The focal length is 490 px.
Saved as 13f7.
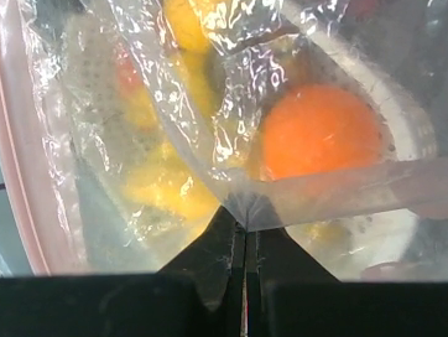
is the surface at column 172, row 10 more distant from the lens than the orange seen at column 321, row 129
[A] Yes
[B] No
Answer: [A] Yes
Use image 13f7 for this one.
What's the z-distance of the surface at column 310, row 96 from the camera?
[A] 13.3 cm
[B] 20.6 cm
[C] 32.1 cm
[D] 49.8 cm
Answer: [C] 32.1 cm
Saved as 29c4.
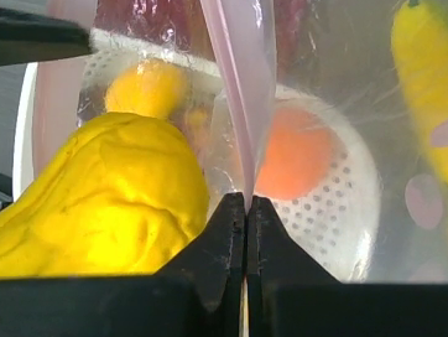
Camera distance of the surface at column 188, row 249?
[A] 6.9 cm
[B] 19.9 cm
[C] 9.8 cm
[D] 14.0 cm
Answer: [C] 9.8 cm
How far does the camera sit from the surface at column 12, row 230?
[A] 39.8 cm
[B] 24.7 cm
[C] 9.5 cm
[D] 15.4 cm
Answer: [D] 15.4 cm
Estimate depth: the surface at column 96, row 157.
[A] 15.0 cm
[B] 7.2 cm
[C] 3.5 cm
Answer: [A] 15.0 cm
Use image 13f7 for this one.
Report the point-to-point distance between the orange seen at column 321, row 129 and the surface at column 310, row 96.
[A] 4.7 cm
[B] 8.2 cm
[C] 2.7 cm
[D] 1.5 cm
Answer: [C] 2.7 cm
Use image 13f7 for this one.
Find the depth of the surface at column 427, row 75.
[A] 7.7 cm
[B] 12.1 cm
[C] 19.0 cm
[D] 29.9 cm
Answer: [D] 29.9 cm
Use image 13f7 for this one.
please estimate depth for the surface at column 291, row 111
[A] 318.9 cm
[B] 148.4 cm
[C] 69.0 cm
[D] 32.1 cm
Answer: [D] 32.1 cm
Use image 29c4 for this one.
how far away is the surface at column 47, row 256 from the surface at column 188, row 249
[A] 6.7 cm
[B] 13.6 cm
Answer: [A] 6.7 cm
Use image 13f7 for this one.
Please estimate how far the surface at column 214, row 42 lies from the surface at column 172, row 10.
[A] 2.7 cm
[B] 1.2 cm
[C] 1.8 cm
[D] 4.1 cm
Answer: [D] 4.1 cm
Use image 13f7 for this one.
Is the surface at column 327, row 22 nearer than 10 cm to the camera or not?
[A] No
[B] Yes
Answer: [A] No
